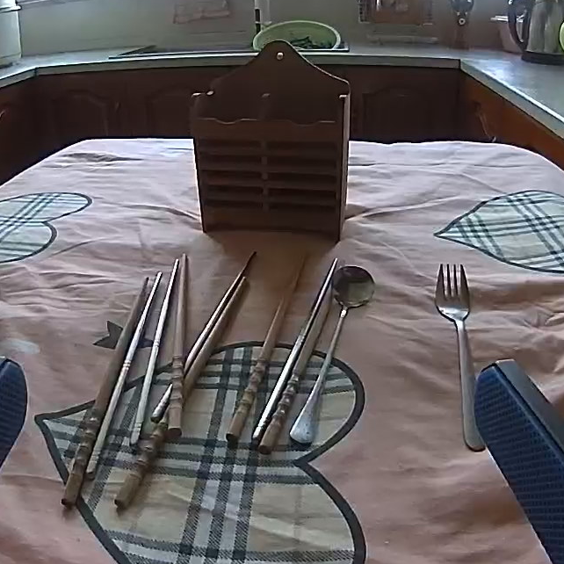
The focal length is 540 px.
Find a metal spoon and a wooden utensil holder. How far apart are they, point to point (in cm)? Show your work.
Metal spoon: pixel (355, 285), depth ≈ 41.2 cm
Wooden utensil holder: pixel (271, 123), depth ≈ 49.6 cm
Difference in the image plane ≈ 15.1 cm
Depth difference = 49.6 - 41.2 = 8.4 cm
Straight-line distance = √(difference in the image plane² + depth difference²) = √(15.1² + 8.4²) = 17.3 cm
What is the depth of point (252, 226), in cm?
54.2
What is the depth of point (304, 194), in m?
0.516
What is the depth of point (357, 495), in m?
0.242
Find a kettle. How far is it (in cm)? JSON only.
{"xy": [535, 12], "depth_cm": 154.1}
